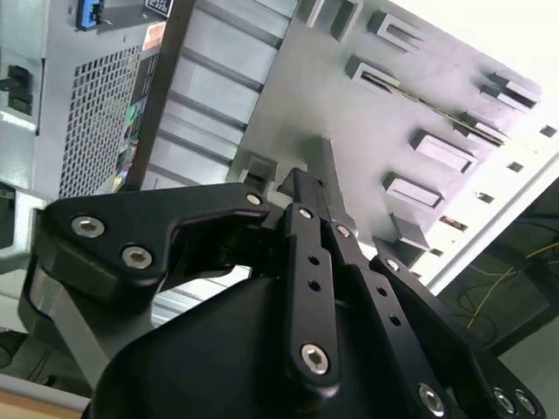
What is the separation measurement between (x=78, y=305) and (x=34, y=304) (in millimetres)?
18

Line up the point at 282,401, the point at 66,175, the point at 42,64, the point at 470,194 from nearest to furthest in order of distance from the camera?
1. the point at 282,401
2. the point at 42,64
3. the point at 66,175
4. the point at 470,194

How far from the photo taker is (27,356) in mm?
1802

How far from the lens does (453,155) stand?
1.021ft

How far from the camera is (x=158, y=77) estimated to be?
28.4 cm

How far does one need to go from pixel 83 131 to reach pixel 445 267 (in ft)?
1.283

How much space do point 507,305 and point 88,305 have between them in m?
1.914

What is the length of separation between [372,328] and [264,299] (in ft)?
0.087

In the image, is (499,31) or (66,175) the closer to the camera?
(66,175)

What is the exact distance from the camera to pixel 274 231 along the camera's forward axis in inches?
4.64

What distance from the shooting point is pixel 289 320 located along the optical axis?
7.0 centimetres

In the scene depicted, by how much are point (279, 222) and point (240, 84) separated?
0.215 meters

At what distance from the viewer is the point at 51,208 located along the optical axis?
2.85 inches

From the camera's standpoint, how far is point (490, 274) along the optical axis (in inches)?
57.63

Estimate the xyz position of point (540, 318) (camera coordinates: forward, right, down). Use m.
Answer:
(1.613, 1.236, 0.526)

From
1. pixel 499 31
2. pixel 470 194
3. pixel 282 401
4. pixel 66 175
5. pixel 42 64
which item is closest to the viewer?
pixel 282 401

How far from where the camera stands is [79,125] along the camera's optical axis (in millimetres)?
189

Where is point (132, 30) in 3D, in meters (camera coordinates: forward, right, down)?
(0.207, -0.088, -0.106)

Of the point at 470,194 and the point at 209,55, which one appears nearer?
the point at 209,55

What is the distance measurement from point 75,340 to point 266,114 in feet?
0.878

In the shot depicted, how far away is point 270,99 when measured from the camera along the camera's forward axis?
0.304 meters

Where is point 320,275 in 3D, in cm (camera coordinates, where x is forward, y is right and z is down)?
(9.0, 1.1, 1.8)

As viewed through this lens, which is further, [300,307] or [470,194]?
[470,194]
